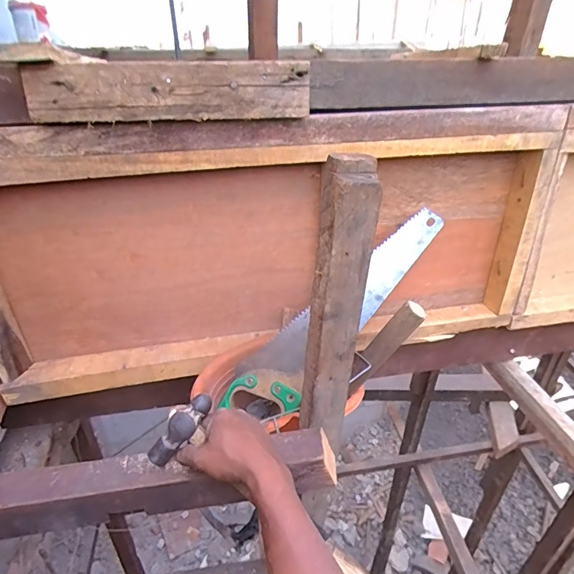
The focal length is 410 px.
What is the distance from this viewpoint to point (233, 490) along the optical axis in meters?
0.511

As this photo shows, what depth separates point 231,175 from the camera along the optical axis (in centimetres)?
64.7

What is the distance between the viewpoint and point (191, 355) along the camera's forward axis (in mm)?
771

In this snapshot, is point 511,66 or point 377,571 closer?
point 511,66

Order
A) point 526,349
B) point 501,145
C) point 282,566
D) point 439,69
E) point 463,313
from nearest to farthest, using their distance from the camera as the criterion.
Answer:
1. point 282,566
2. point 439,69
3. point 501,145
4. point 463,313
5. point 526,349

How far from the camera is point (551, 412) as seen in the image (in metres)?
0.858

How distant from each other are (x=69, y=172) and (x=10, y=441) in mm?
581

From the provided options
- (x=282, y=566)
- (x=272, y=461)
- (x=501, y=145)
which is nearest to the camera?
(x=282, y=566)

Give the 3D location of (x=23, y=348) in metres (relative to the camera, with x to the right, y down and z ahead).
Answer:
(-0.474, 0.111, 0.737)

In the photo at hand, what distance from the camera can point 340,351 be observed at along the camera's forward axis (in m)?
0.479

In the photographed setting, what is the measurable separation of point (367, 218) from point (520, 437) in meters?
1.769

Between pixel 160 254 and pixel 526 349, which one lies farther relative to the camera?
pixel 526 349

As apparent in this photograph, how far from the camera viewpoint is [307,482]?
52.2cm

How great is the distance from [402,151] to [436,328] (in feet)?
1.230

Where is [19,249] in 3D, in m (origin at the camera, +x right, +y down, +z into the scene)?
(-0.437, -0.062, 0.669)

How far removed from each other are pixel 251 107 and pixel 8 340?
22.30 inches

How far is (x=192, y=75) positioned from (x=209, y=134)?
0.080 m

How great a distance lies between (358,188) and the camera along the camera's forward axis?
0.379 meters

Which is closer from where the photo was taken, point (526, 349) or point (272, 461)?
point (272, 461)

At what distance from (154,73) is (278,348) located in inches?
17.96

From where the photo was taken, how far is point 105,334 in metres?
0.772

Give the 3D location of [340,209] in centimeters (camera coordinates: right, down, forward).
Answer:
(5.0, -7.4, 38.8)

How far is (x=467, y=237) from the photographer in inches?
31.80
